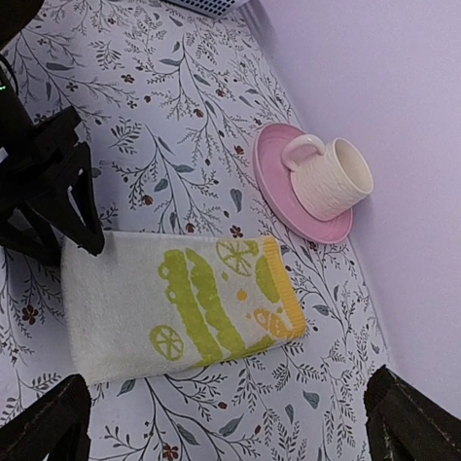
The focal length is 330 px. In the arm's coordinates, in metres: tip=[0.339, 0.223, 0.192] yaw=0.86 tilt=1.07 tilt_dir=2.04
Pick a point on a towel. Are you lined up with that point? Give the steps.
Towel: pixel (162, 304)
Going straight down, the gripper lands at: (95, 387)
Offset right in the picture ≈ 0.050 m
Offset up in the picture ≈ 0.076 m
Picture right, in the arm's axes = (cos(yaw), sin(yaw)) = (cos(0.86), sin(0.86)) = (0.652, 0.758)
Picture up, in the arm's axes = (-sin(yaw), cos(yaw)) = (-0.758, 0.652)
Move = offset right * picture right + offset up * picture up = 0.050 * (0.652, 0.758) + 0.076 * (-0.758, 0.652) = (-0.025, 0.087) m
Goal = tip + move = (0.339, 0.223) + (-0.025, 0.087) = (0.314, 0.310) m
Distance to move = sqrt((-0.025)^2 + 0.087^2) = 0.091 m
Lined up (within 0.02 m)? 0.091 >= 0.02, so no
